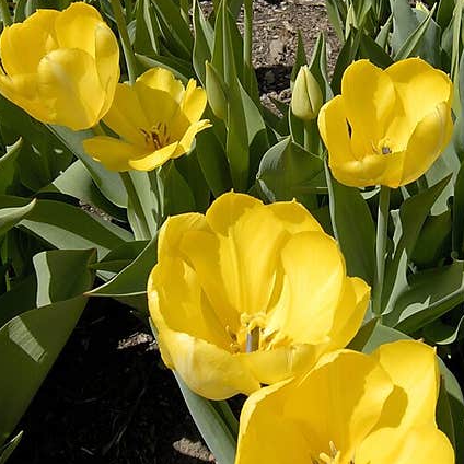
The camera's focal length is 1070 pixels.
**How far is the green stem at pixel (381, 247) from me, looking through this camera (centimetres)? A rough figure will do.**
63

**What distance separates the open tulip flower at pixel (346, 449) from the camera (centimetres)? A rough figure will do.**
45

